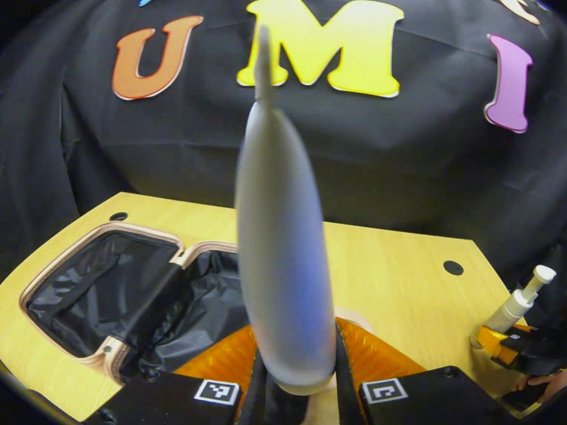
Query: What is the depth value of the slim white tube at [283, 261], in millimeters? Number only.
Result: 75
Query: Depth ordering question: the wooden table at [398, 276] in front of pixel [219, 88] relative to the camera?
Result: Yes.
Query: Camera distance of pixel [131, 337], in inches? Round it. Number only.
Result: 8
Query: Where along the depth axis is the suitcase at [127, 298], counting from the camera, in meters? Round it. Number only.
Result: 0.26
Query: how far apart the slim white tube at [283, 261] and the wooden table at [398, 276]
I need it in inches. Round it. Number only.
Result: 16
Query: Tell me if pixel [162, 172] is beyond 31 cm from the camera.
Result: Yes.
